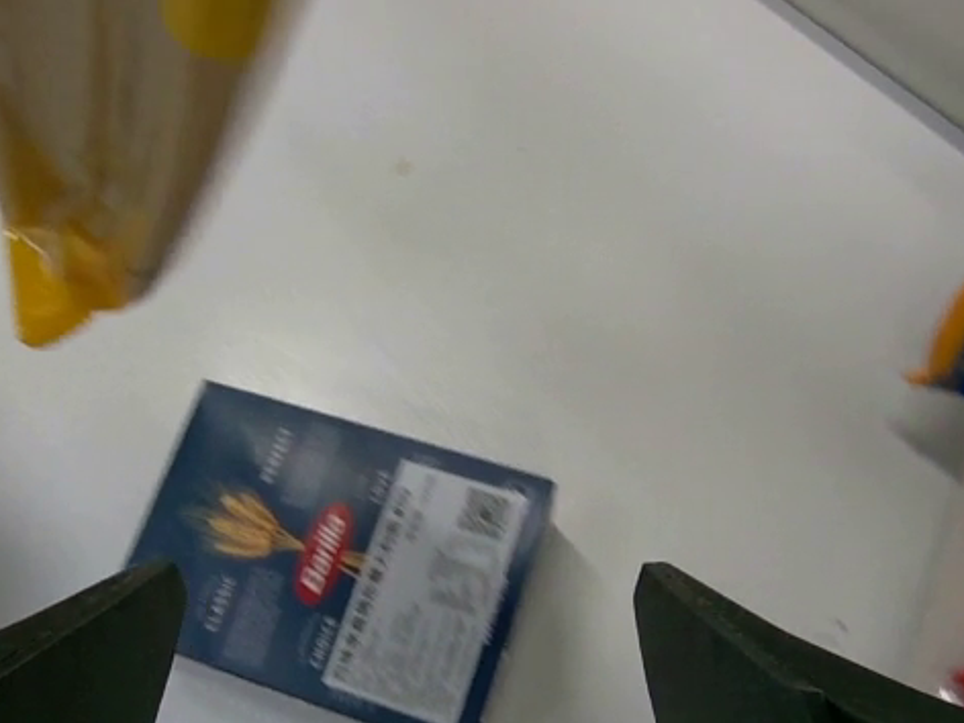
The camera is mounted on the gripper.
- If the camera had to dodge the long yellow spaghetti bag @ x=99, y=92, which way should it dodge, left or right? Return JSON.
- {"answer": "right"}
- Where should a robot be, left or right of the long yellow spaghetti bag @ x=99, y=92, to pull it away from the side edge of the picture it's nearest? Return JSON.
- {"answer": "right"}
